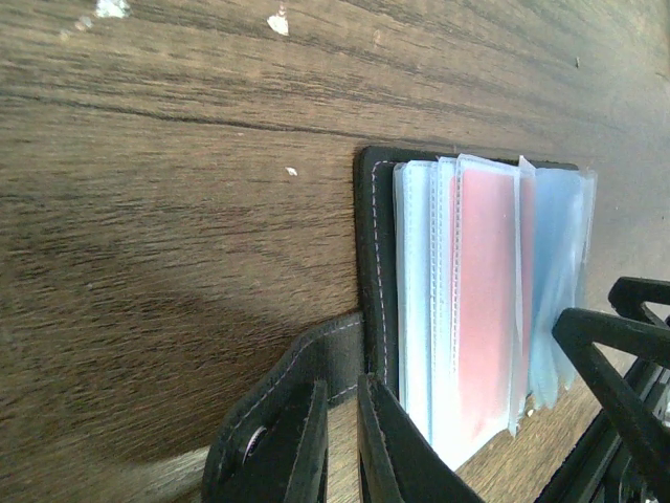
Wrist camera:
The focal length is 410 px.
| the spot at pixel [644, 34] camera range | 0.303 metres. |
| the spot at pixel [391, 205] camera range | 0.107 metres. |
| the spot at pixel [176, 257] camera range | 0.074 metres. |
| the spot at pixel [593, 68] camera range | 0.228 metres. |
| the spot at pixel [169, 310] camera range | 0.073 metres. |
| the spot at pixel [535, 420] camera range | 0.204 metres. |
